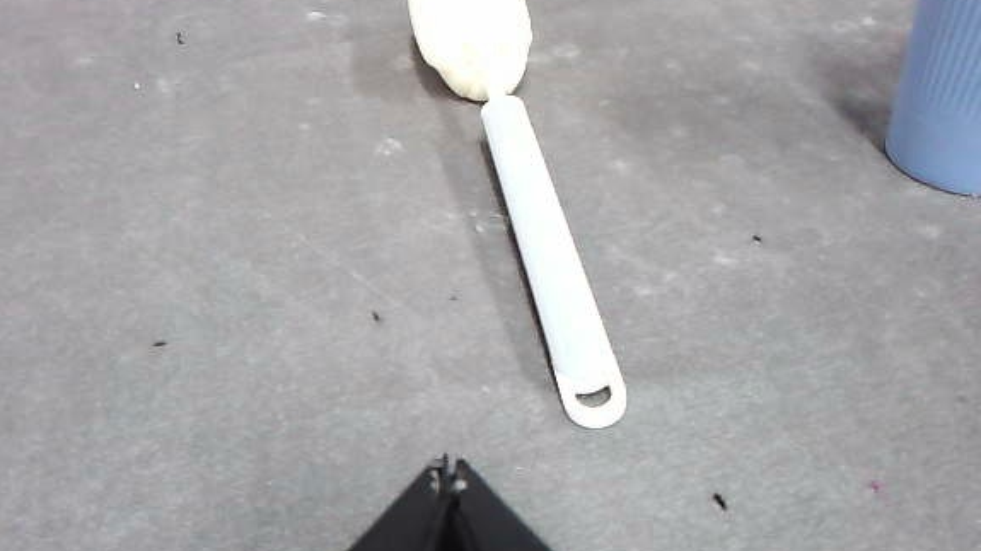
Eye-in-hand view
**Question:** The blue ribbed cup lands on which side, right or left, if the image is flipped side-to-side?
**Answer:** Left.

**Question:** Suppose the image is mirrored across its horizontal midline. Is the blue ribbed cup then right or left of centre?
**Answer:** Right.

